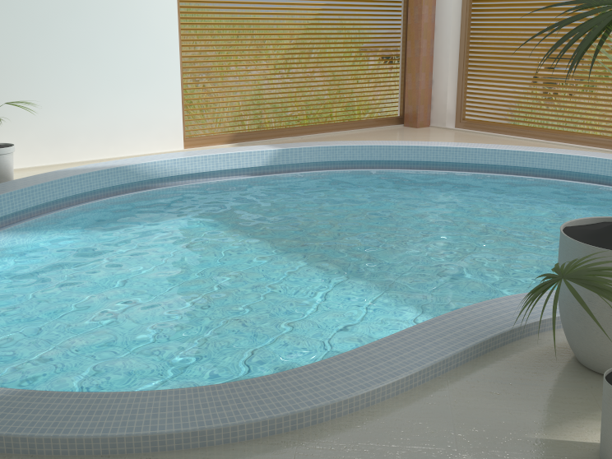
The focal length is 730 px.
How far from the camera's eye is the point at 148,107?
898 cm

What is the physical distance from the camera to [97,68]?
848cm

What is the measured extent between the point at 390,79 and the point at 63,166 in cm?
971

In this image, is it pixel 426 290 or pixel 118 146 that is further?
pixel 118 146

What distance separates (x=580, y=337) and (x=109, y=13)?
6.87 metres

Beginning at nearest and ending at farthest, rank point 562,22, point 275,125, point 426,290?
point 562,22, point 426,290, point 275,125

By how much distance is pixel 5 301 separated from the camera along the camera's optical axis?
5.02 m

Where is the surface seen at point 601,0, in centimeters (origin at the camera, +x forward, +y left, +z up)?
(218, -88, 69)

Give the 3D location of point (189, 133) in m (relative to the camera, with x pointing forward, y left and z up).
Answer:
(17.05, 2.71, 2.23)

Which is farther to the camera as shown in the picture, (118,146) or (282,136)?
(282,136)

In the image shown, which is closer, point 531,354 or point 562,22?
point 562,22

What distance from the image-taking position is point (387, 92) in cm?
1656

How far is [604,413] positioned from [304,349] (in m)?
1.94

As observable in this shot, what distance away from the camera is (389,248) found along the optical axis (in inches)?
244

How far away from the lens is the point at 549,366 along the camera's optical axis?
3483mm

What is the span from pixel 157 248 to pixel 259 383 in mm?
3262

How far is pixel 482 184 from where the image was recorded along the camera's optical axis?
870 centimetres

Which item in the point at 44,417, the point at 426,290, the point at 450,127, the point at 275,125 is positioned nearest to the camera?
the point at 44,417

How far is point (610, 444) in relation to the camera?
266 cm

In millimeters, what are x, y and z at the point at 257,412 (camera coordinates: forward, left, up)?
(2917, 195, -732)

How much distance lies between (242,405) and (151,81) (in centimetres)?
667

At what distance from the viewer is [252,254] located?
604cm

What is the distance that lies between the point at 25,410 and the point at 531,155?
24.3 ft
